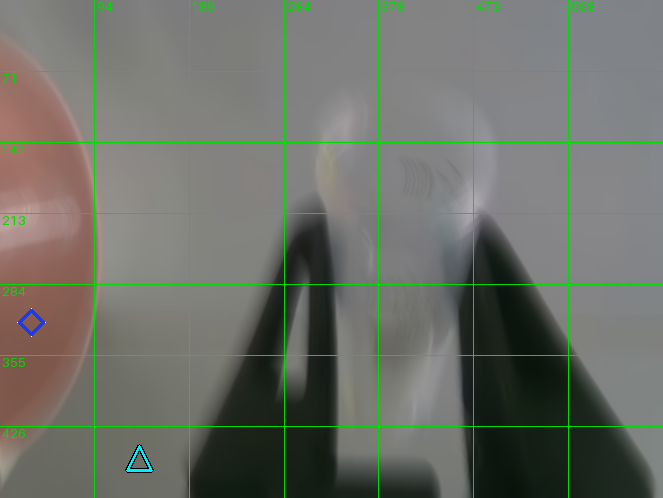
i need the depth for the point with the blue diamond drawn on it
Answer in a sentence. The point with the blue diamond drawn on it has a depth from the camera of 23.6cm.
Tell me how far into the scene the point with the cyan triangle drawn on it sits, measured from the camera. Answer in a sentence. From the look of it, the point with the cyan triangle drawn on it is 41.3cm from the camera.
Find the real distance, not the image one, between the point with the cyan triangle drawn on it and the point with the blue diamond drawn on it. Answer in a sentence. The vector from the point with the cyan triangle drawn on it to the point with the blue diamond drawn on it has a length of 22.4cm.
